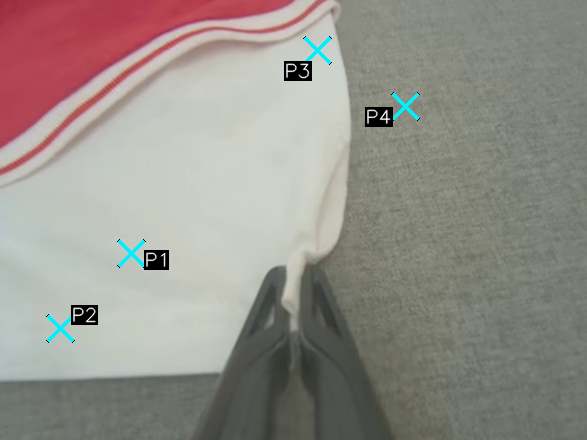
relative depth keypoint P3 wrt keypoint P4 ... 0.9in
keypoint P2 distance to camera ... 4.2in
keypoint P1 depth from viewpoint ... 4.5in
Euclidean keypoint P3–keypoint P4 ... 1.7in
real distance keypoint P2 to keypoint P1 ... 1.1in
